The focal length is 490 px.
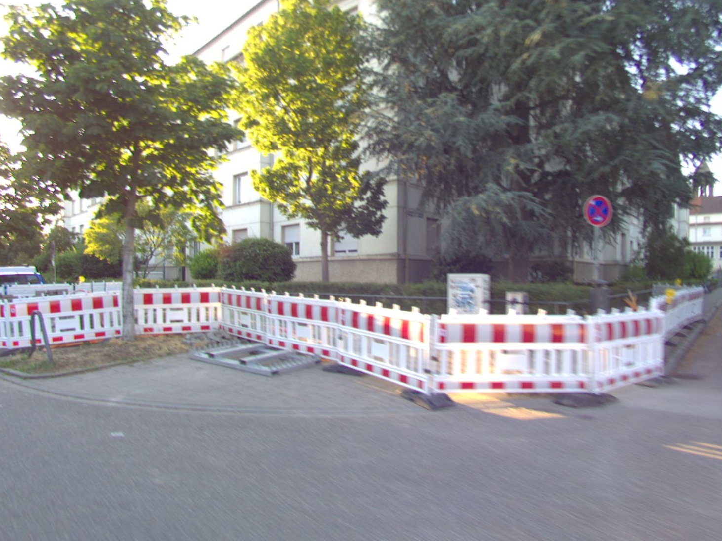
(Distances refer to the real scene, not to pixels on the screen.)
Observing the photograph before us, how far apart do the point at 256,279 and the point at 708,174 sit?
15.7 meters

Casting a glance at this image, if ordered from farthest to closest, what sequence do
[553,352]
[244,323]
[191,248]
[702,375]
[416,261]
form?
[191,248] > [416,261] > [244,323] > [702,375] > [553,352]

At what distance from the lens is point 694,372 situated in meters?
8.47

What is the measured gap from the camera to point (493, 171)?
12.7 metres

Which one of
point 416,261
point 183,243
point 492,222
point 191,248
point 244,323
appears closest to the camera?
point 244,323

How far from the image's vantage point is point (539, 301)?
9506mm

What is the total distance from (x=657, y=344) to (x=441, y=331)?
3781 mm

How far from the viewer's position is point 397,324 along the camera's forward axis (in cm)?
674

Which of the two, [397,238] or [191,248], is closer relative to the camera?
[397,238]

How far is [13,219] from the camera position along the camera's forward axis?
1747 cm

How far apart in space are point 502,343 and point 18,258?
54.6 m

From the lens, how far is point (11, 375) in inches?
311

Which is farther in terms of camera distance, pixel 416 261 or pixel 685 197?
pixel 416 261

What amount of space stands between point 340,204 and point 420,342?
30.9ft

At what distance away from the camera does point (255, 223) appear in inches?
1018

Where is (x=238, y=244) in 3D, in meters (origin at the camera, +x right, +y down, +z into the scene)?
(-4.55, -0.92, 18.24)

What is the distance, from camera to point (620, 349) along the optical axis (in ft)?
22.0

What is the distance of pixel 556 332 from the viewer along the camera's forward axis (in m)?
6.43

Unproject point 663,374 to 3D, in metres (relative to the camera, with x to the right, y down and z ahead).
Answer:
(4.60, 1.54, 7.56)

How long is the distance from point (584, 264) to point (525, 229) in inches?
492

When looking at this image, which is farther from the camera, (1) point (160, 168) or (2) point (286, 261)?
(2) point (286, 261)

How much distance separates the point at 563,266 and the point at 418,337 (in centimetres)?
1360

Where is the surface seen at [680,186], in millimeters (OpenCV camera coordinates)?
(9779, -2499, 15236)
